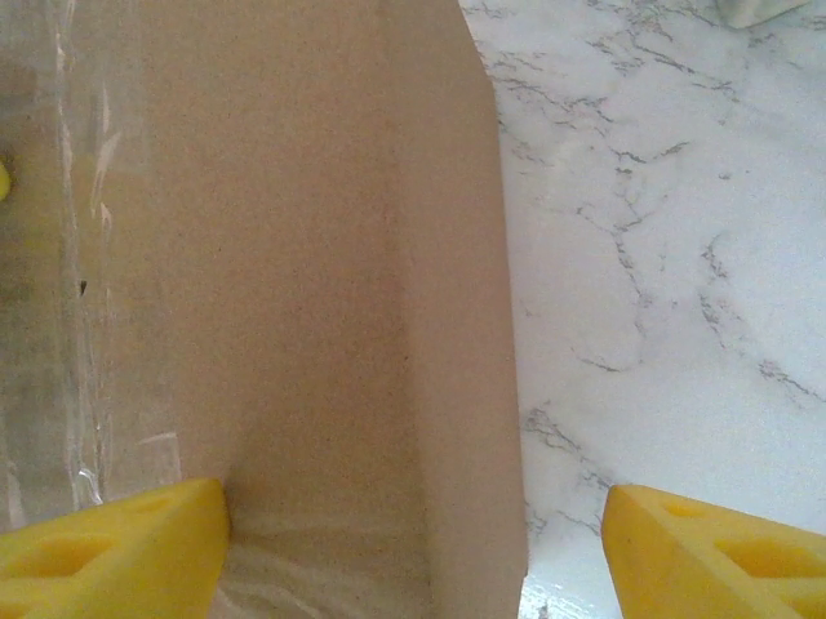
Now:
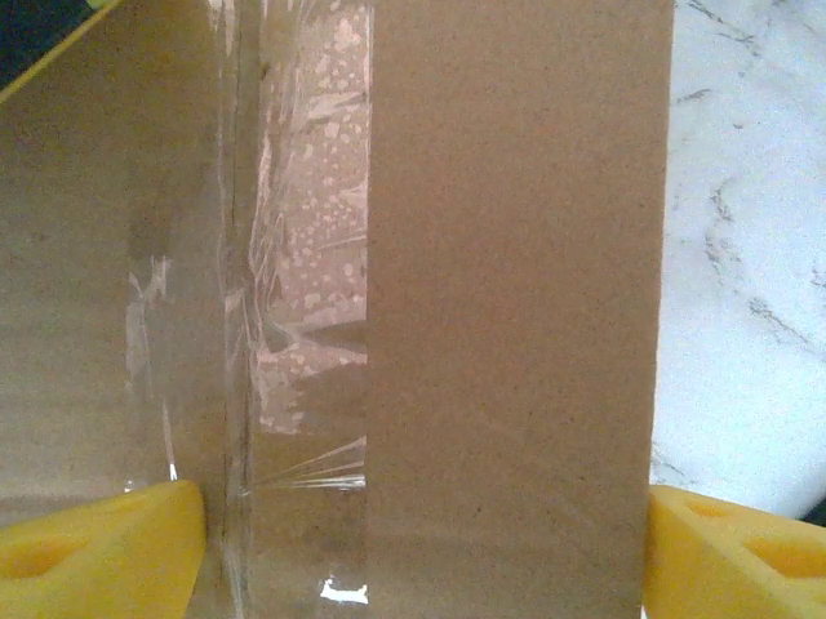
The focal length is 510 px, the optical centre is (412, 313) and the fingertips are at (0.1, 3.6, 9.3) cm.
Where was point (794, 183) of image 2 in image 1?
[797, 230]
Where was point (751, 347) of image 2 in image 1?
[766, 415]
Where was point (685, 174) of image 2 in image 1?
[670, 233]
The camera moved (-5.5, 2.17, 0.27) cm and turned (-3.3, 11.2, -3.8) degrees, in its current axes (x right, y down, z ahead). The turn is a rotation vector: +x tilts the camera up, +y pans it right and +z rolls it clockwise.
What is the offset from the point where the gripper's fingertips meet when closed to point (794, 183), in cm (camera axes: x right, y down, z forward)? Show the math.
Match in image 1: (797, 230)
Lens distortion: small
Without the rotation = (797, 230) rotated by (3.3, -11.2, 3.8) degrees = (667, 231)
Parallax in x = 667 - 794 = -127 px
Pixels from centre = 667 - 412 = 255 px
Depth = (focal length * move right - pixels from centre * move ahead) / parallax = (510 * (-5.5) - 255 * 0.27) / (-127) = (-2805 - 68.85) / (-127) = -2873.85 / (-127) = 22.6 cm
Right of the camera: about 17.2 cm
Down from the camera: about -5.8 cm
From the fingertips = (right, down, depth) - fingertips = (17.2, -5.8, 22.6) - (0.1, 3.6, 9.3) = (17.1, -9.4, 13.3) cm
Between the fingers? no
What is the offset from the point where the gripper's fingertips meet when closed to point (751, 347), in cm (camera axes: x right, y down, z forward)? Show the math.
Match in image 1: (766, 415)
Lens distortion: small
Without the rotation = (766, 415) rotated by (3.3, -11.2, 3.8) degrees = (626, 393)
Parallax in x = 626 - 751 = -125 px
Pixels from centre = 626 - 412 = 214 px
Depth = (focal length * move right - pixels from centre * move ahead) / parallax = (510 * (-5.5) - 214 * 0.27) / (-125) = (-2805 - 57.78) / (-125) = -2862.78 / (-125) = 22.9 cm
Right of the camera: about 15.4 cm
Down from the camera: about 1.5 cm
From the fingertips = (right, down, depth) - fingertips = (15.4, 1.5, 22.9) - (0.1, 3.6, 9.3) = (15.3, -2.1, 13.6) cm
Between the fingers? no
